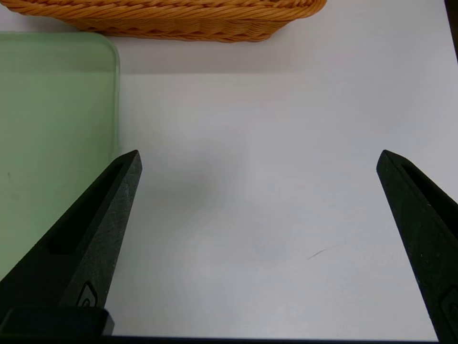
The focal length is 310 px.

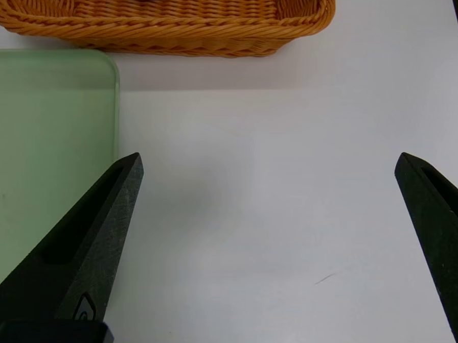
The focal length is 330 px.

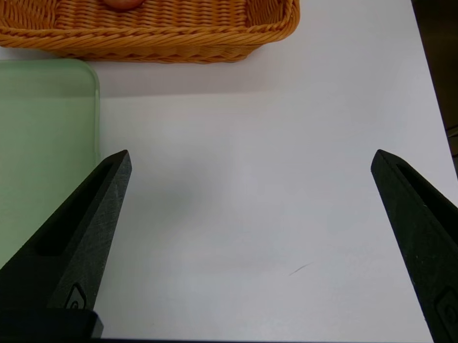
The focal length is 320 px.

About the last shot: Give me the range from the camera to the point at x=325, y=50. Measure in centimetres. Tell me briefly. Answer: Roughly 40.8 cm.
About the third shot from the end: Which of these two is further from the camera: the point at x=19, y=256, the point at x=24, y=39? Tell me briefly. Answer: The more distant is the point at x=24, y=39.
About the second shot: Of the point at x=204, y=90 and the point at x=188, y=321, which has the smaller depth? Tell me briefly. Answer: The closer one is the point at x=188, y=321.
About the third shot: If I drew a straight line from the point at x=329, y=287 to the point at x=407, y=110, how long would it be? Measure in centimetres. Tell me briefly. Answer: It comes to 23.9 cm.
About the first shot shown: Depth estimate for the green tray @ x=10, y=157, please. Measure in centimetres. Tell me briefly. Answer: Roughly 31.7 cm.
